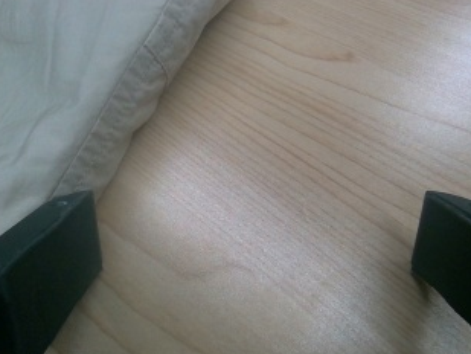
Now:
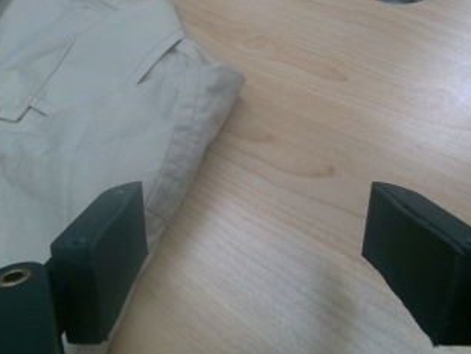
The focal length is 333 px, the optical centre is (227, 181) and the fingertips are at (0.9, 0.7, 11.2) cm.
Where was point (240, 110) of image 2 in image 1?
out of view
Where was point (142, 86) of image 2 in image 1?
out of view
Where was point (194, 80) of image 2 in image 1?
out of view
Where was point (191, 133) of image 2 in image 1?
out of view
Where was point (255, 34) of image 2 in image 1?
out of view
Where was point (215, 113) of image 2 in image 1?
out of view
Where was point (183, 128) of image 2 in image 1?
out of view
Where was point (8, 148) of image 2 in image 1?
out of view
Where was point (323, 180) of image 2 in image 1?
[341, 65]
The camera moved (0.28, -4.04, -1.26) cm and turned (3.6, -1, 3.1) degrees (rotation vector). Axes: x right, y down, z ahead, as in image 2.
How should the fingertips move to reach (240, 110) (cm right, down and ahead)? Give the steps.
Match in image 1: out of view, so can't triangulate
Estimated depth ≈ 17.0 cm
Right of the camera = (x - centre x) · depth / focal length = (240 - 227) · 17.0 / 333 = 0.7 cm
Down from the camera = (y - centre y) · depth / focal length = (110 - 181) · 17.0 / 333 = -3.6 cm
Offset = (right, down, depth) - fingertips = (0.7, -3.6, 17.0) - (0.9, 0.7, 11.2) = (-0.2, -4.3, 5.8) cm
Between the fingers? no
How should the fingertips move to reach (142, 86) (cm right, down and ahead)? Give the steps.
Match in image 1: out of view, so can't triangulate
Estimated depth ≈ 13.8 cm
Right of the camera = (x - centre x) · depth / focal length = (142 - 227) · 13.8 / 333 = -3.5 cm
Down from the camera = (y - centre y) · depth / focal length = (86 - 181) · 13.8 / 333 = -3.9 cm
Offset = (right, down, depth) - fingertips = (-3.5, -3.9, 13.8) - (0.9, 0.7, 11.2) = (-4.4, -4.6, 2.6) cm
Between the fingers? no
